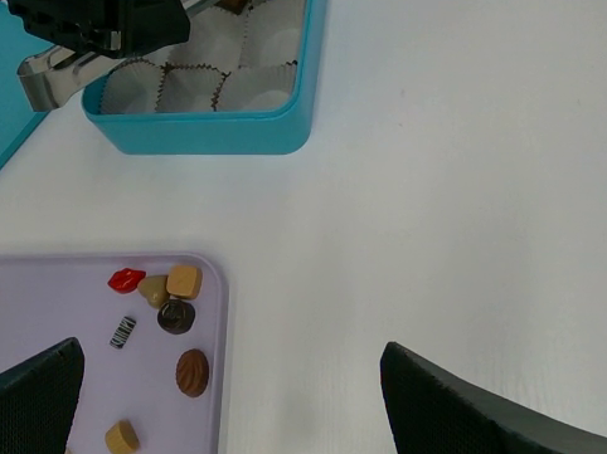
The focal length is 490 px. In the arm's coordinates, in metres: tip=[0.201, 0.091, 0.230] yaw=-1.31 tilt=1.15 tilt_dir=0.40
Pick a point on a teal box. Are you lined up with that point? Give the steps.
Teal box: at (246, 132)
Where the gripper would land if lowered vertically: (323, 393)
Offset right in the image ≈ -0.047 m
Offset up in the image ≈ 0.195 m
Image right, in the arm's axes = (cos(yaw), sin(yaw)) = (cos(-1.31), sin(-1.31)) = (0.258, -0.966)
Image up, in the arm's axes = (-sin(yaw), cos(yaw)) = (0.966, 0.258)
Move = offset right × image right + offset up × image up = -0.047 × (0.258, -0.966) + 0.195 × (0.966, 0.258) = (0.176, 0.096) m
Goal = tip + move = (0.201, 0.091) + (0.176, 0.096) = (0.377, 0.187) m
Length of the move = √(0.176² + 0.096²) = 0.200 m
Lined up (within 0.02 m)? 0.200 ≥ 0.02, so no
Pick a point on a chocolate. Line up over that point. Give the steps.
Chocolate: at (176, 315)
Where the gripper would land if lowered vertically: (323, 393)
Offset right in the image ≈ -0.107 m
Offset up in the image ≈ 0.059 m
Image right, in the arm's axes = (cos(yaw), sin(yaw)) = (cos(-1.31), sin(-1.31)) = (0.258, -0.966)
Image up, in the arm's axes = (-sin(yaw), cos(yaw)) = (0.966, 0.258)
Move = offset right × image right + offset up × image up = -0.107 × (0.258, -0.966) + 0.059 × (0.966, 0.258) = (0.029, 0.119) m
Goal = tip + move = (0.201, 0.091) + (0.029, 0.119) = (0.230, 0.210) m
Length of the move = √(0.029² + 0.119²) = 0.122 m
Lined up before the move (within 0.02 m)? 0.122 ≥ 0.02, so no
